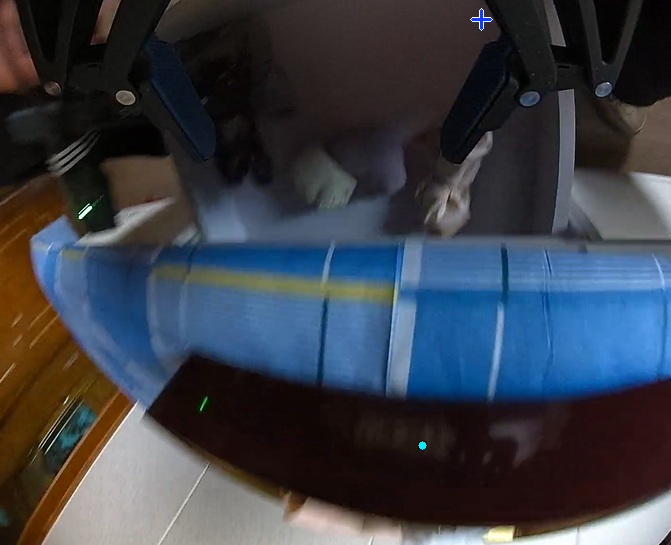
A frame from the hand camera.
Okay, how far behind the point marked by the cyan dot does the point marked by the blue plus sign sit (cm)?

Behind the point marked by the cyan dot, at a greater camera distance, sits the point marked by the blue plus sign, by 6.6 cm.

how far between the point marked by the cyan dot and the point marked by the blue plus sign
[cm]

distance from the point marked by the cyan dot to the point marked by the blue plus sign is roughly 32.0 cm

